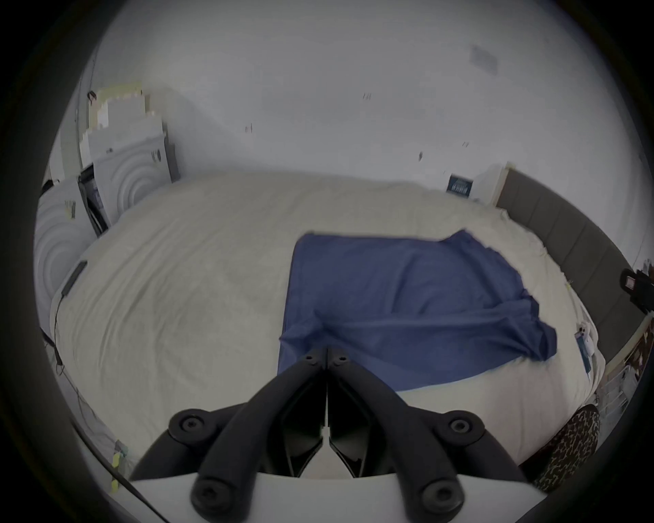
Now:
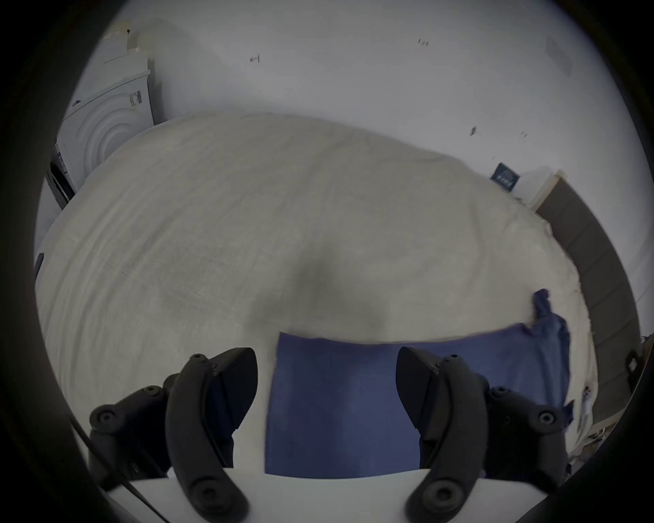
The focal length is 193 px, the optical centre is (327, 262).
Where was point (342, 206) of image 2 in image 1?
[313, 220]
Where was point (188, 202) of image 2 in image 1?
[224, 224]
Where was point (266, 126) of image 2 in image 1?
[264, 180]
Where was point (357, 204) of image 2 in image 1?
[322, 218]
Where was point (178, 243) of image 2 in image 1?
[223, 241]
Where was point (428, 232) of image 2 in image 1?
[368, 226]
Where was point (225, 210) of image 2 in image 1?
[248, 226]
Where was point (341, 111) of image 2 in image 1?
[317, 163]
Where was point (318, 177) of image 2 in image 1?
[300, 208]
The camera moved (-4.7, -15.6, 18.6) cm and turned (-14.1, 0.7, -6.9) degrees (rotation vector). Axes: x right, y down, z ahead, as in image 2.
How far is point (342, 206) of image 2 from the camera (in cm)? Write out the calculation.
Match in image 1: (313, 220)
Lens distortion: small
Without the rotation = (313, 220) rotated by (14.1, -0.7, 6.9) degrees = (318, 165)
Parallax in y = 165 − 206 = -41 px
Pixels from centre = 165 − 262 = -97 px
Depth = (focal length × move down − pixels from centre × move ahead) / parallax = (193 × (-15.6) − (-97) × 18.6) / (-41) = (-3010.8 − (-1804.2)) / (-41) = -1206.6 / (-41) = 29.4 cm
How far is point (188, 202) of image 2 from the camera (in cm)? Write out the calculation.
Match in image 1: (224, 224)
Lens distortion: too large to triangulate
Depth by eye ≈ 25.0 cm
